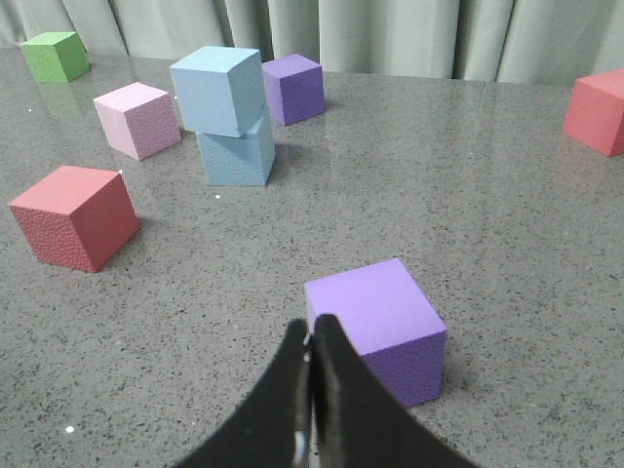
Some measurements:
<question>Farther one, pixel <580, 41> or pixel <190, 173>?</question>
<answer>pixel <580, 41></answer>
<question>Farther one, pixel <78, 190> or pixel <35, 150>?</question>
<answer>pixel <35, 150></answer>
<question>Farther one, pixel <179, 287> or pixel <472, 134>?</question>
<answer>pixel <472, 134></answer>
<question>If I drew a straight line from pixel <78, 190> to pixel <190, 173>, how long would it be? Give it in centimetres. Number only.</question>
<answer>14</answer>
